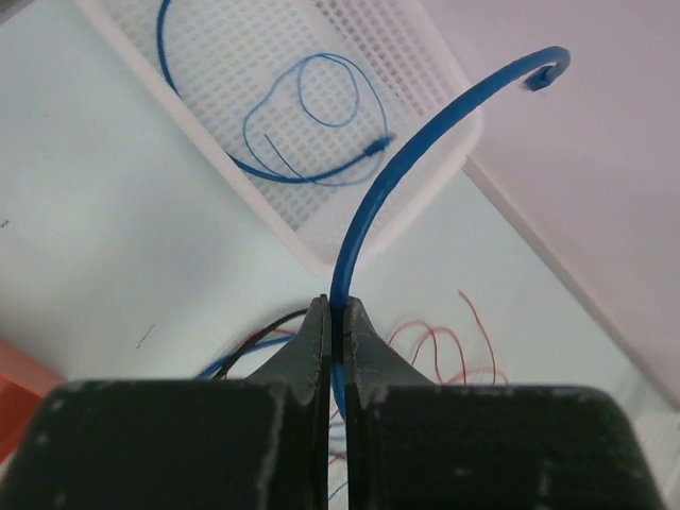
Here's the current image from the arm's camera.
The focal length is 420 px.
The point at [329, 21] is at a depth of 0.449 m.
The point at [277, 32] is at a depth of 0.431 m.
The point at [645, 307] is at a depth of 0.623 m.
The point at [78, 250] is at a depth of 0.343 m.
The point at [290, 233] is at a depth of 0.325 m.
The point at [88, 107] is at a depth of 0.352 m.
